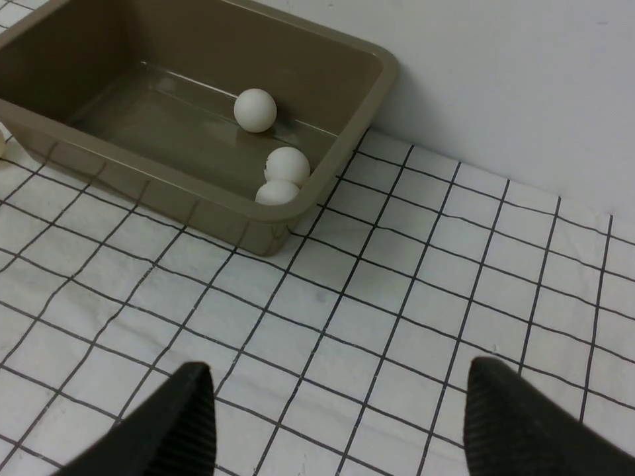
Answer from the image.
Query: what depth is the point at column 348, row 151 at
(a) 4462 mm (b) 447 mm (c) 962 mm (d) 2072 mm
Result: b
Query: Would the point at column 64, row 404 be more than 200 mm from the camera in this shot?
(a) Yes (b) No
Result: a
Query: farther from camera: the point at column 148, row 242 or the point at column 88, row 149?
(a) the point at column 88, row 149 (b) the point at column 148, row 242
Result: b
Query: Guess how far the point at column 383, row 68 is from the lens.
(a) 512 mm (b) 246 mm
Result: a
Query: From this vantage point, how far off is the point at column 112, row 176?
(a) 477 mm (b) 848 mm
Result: a
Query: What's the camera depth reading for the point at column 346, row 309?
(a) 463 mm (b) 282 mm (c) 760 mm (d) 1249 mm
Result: a
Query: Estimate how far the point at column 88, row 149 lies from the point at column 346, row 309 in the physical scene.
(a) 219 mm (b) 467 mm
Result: a
